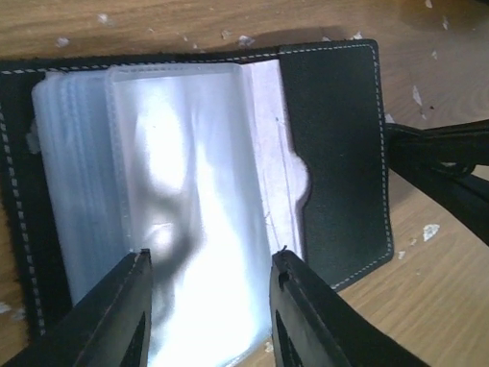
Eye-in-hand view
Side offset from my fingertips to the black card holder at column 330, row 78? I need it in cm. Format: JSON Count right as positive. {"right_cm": 5.0}
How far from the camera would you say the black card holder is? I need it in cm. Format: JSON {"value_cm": 15.7}
